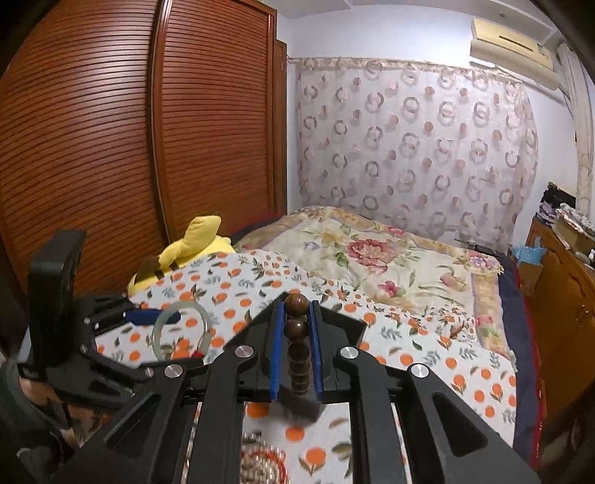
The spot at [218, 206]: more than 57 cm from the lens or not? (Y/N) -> Y
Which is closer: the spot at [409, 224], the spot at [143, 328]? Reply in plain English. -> The spot at [143, 328], it seems.
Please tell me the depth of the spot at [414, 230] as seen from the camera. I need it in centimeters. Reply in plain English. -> I'd say 191.4 cm.
